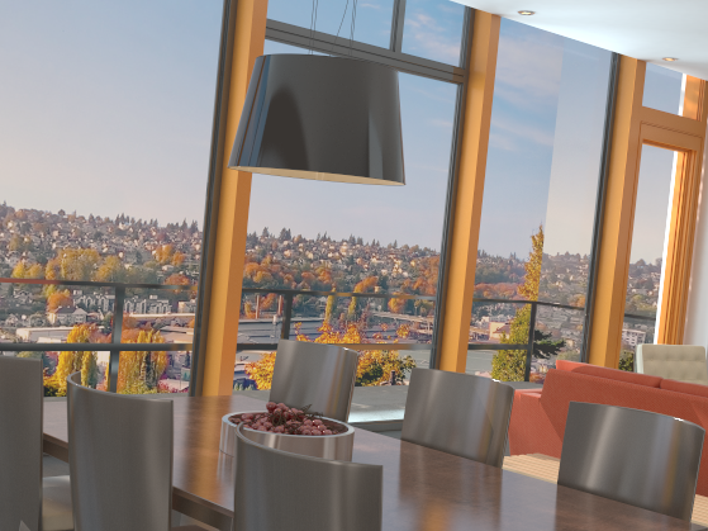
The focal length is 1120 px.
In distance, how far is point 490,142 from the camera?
8.82m

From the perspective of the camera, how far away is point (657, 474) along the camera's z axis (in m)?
3.45

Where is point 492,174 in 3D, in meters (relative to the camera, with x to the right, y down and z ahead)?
(1.09, -0.72, 8.87)

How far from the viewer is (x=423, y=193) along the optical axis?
27.4ft

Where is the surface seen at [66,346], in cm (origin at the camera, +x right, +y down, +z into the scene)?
(-165, 47, 643)

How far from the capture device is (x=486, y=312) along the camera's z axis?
8.98 metres

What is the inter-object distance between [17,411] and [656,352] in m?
5.74

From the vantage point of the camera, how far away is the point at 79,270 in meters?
6.45

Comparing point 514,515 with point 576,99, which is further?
point 576,99

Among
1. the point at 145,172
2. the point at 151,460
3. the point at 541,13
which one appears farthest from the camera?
the point at 541,13

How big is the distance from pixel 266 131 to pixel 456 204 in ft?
17.5

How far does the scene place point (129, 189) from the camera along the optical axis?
21.7 ft

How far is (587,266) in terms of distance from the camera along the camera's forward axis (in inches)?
388

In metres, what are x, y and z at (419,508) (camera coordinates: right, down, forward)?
(0.18, 0.66, 3.03)

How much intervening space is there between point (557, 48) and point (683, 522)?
666 cm

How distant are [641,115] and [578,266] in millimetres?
1440

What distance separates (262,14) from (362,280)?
6.78 ft

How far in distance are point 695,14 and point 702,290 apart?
3.57 meters

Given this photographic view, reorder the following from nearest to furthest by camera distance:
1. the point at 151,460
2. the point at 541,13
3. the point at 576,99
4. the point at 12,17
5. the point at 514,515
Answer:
the point at 151,460 → the point at 514,515 → the point at 12,17 → the point at 541,13 → the point at 576,99

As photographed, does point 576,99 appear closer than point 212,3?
No

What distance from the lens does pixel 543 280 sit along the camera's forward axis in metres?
9.45

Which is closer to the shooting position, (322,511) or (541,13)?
(322,511)

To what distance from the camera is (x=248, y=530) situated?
8.05 ft
